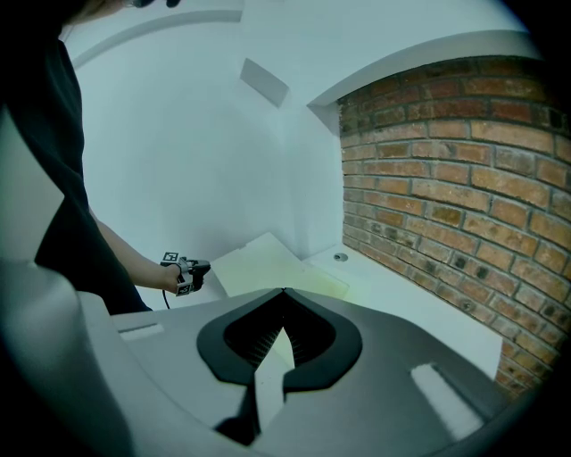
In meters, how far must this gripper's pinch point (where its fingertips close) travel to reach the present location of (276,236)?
0.616

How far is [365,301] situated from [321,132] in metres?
0.660

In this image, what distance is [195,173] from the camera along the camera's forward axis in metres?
0.489

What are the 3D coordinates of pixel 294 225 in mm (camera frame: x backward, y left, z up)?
(-703, -42, -6)

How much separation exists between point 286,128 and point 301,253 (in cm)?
61.9

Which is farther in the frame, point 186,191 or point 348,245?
point 348,245

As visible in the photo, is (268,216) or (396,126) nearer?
(396,126)

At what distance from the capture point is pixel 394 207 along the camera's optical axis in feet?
1.304

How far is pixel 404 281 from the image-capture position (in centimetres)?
38.5

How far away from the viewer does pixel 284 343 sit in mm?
291

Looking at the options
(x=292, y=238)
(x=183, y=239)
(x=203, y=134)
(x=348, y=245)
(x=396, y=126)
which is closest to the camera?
(x=396, y=126)

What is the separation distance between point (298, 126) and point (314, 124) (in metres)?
0.077

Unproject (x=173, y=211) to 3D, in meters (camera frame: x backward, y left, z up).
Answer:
(-0.492, 0.499, 0.054)

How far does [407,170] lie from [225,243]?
2.585 feet

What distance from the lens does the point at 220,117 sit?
45.4 cm

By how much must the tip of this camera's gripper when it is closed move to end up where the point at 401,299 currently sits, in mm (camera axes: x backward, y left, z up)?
(-221, -384, -194)

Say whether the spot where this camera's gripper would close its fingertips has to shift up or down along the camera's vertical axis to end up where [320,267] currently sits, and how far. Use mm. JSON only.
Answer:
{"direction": "down", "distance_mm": 137}

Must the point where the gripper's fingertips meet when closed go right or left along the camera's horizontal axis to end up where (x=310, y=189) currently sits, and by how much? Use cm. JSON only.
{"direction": "right", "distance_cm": 10.6}

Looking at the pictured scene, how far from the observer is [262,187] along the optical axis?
24.44 inches

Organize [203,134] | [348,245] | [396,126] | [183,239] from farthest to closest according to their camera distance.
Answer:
[348,245], [183,239], [203,134], [396,126]

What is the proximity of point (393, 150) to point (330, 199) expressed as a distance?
33.0cm

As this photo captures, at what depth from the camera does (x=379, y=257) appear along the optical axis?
1.633 ft

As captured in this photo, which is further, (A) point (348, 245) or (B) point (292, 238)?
(B) point (292, 238)

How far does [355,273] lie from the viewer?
49.2 centimetres

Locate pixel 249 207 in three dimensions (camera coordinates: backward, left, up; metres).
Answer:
(-0.623, 0.177, 0.079)

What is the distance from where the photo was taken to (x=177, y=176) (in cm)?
45.8

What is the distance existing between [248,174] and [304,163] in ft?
0.832
